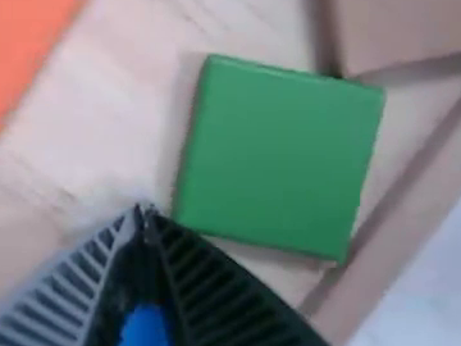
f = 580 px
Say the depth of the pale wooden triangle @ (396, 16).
Somewhere near 122 millimeters.
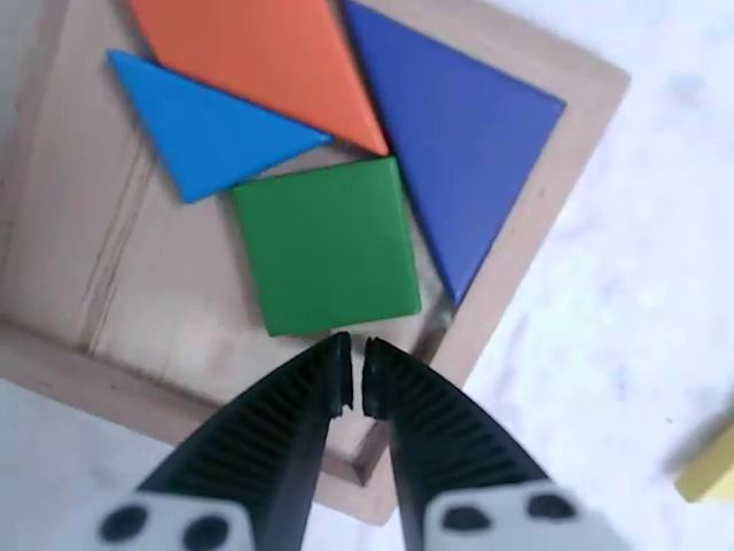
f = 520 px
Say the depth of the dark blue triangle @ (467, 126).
Somewhere near 101 millimeters.
